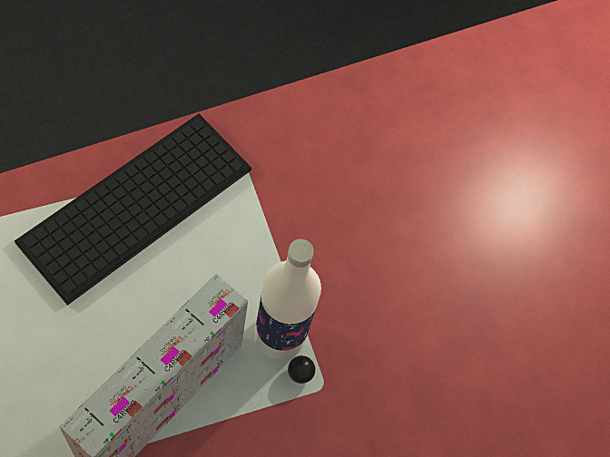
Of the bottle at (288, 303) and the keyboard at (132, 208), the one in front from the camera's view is the bottle.
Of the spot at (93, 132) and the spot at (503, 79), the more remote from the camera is the spot at (93, 132).
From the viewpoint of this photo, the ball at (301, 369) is 1.35m away.
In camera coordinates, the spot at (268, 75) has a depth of 2.55m.
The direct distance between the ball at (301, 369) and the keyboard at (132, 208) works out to 0.36m.
